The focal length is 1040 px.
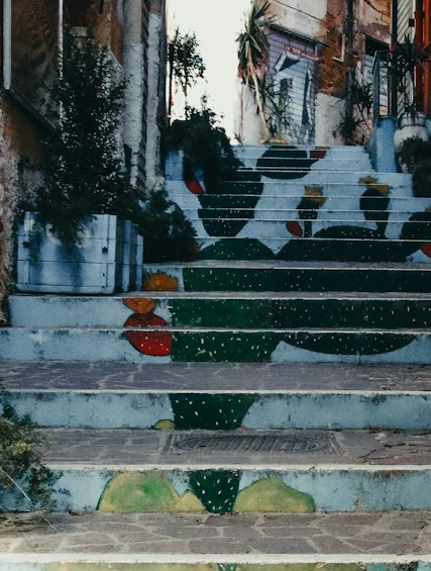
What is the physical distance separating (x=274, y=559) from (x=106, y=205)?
4.27 meters

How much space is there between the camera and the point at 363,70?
94.9ft

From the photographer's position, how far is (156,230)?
7.88m

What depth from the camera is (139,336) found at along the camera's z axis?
6069 mm

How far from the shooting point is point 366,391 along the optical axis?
508cm

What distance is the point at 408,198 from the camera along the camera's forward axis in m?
9.99

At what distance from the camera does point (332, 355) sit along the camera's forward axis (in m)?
6.01

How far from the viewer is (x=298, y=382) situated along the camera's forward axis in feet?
17.5

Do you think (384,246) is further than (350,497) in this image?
Yes

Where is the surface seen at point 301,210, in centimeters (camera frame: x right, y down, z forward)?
(80, -69, 957)

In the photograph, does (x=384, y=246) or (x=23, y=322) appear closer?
(x=23, y=322)

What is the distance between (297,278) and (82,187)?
1595 millimetres

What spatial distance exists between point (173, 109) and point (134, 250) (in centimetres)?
866

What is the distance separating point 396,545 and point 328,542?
25cm

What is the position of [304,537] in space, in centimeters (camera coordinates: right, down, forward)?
(33, 94, 383)

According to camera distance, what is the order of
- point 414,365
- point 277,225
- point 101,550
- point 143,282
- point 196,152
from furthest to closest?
point 196,152, point 277,225, point 143,282, point 414,365, point 101,550

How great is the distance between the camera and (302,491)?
4.22m

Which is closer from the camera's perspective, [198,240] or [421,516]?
[421,516]

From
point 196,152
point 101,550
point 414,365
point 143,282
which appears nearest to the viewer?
point 101,550

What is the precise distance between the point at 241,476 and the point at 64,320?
2.59 m

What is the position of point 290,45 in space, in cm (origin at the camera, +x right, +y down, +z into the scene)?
(193, -612, 2677)

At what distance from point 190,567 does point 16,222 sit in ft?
12.4

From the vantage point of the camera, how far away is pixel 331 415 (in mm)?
5013
